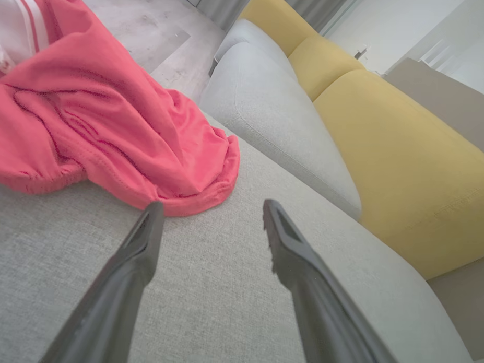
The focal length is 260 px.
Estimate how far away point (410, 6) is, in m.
1.858
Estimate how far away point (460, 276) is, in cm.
79.8
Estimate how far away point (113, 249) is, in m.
0.183
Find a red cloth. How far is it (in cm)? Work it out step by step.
Location: (65, 121)
Edges: (33, 193), (95, 16)
Size in pixels = √((95 − 33)² + (193 − 16)²) = 188 px
True size ≈ 12.8 cm
Depth = focal length × true size / size in pixels = 260 × 12.8 / 188 = 17.7 cm
